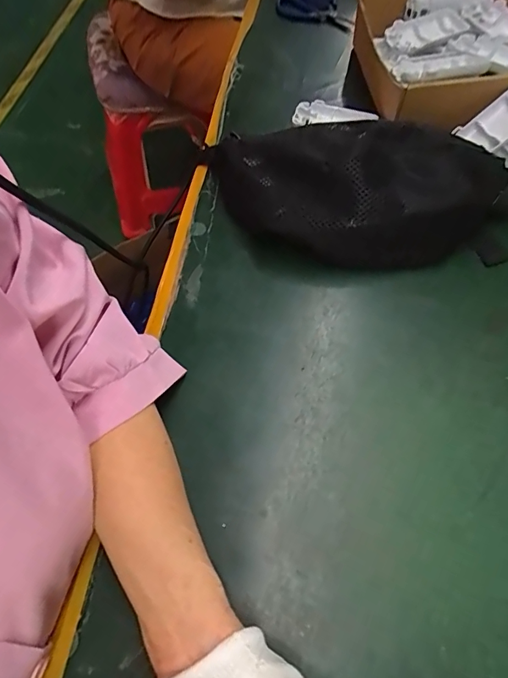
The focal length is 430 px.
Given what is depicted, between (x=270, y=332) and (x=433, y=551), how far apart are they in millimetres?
210

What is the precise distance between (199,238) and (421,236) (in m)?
0.22

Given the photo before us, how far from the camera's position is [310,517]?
32.0 cm

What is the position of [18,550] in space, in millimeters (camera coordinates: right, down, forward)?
(-120, 108, 220)

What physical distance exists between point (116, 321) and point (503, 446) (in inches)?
12.30

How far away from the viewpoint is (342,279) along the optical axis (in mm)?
405

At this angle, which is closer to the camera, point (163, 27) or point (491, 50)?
point (491, 50)

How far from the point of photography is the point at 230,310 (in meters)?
0.40

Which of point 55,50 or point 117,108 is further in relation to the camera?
point 55,50

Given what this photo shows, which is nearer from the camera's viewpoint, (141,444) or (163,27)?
(141,444)

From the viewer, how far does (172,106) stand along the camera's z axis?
2.987ft

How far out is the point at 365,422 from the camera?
350mm

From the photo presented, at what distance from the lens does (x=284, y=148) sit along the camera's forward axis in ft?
1.36

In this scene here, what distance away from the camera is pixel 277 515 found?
32.1 centimetres

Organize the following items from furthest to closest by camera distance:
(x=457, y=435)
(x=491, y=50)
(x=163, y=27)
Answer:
(x=163, y=27)
(x=491, y=50)
(x=457, y=435)

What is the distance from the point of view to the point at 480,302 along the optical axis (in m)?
0.40

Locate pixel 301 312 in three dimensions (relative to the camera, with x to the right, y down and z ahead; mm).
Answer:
(43, -25, 398)

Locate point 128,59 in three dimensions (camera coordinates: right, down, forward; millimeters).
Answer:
(-247, -553, 856)

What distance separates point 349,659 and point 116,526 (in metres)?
0.17

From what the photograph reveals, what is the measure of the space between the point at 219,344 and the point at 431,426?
190 mm

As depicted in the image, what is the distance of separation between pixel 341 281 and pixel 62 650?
13.84 inches

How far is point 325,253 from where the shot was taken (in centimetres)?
40.8

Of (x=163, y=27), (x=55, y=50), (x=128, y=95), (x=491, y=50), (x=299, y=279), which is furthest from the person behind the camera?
(x=55, y=50)
